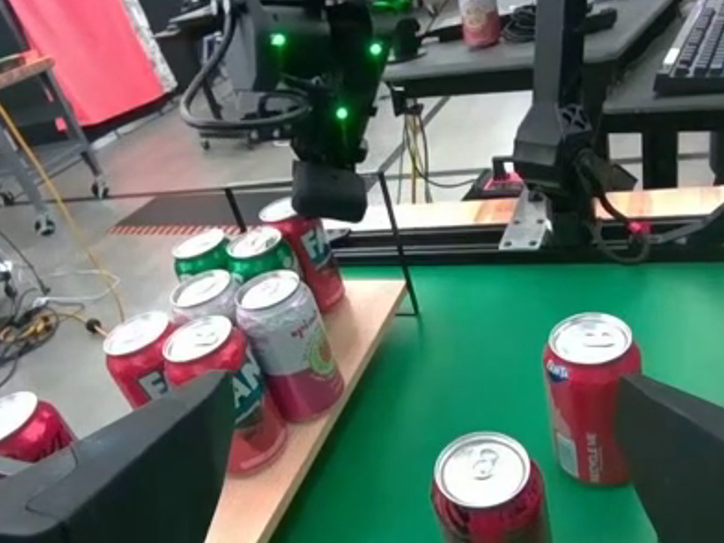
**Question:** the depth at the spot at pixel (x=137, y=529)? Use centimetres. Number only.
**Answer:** 7.0

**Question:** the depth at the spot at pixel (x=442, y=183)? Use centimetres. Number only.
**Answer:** 296.8

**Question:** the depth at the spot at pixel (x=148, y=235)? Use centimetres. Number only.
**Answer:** 343.3

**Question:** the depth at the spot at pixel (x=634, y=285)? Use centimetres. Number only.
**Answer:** 63.5

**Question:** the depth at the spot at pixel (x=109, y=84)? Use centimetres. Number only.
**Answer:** 529.8

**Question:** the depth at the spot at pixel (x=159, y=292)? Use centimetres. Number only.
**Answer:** 279.1

